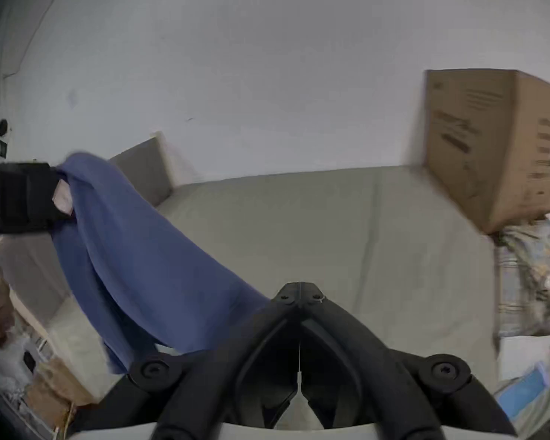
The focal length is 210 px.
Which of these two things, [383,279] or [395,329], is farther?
[383,279]

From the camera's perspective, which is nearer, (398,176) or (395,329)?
(395,329)

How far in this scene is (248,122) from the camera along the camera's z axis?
100.2cm

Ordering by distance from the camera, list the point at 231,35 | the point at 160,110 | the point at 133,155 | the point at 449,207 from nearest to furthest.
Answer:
the point at 449,207 → the point at 231,35 → the point at 133,155 → the point at 160,110

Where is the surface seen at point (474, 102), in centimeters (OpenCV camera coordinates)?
(62.4, -35.8, 38.3)

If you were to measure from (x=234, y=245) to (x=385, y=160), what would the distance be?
836mm

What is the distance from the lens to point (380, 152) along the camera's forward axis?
0.927 meters

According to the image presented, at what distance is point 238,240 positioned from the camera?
2.285ft

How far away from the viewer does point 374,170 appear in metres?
0.941

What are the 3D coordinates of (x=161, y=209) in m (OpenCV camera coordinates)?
(-0.629, -0.044, 1.064)

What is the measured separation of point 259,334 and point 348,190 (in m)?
0.828

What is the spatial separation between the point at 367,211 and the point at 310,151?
0.485m

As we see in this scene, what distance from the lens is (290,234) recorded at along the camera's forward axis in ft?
2.189

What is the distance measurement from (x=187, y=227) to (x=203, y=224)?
7.5 centimetres

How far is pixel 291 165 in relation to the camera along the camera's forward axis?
1.086 metres

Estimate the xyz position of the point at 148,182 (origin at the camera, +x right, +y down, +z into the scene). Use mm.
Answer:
(-735, -195, 1073)

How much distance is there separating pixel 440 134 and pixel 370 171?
0.389 metres

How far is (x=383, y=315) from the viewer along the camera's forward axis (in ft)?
1.229

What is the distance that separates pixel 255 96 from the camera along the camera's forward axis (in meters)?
0.912

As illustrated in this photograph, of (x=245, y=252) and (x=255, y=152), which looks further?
(x=255, y=152)

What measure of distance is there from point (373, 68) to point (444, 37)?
42.9cm

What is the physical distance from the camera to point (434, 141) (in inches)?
28.57

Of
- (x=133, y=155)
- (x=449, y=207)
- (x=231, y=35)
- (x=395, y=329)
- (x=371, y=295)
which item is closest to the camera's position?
(x=395, y=329)
